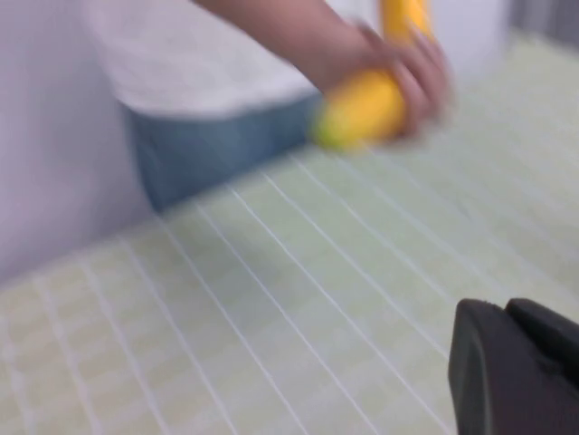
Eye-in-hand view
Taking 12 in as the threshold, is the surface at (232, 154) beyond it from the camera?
yep

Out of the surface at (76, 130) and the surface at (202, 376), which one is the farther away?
the surface at (76, 130)

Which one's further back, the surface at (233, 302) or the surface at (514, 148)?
the surface at (514, 148)

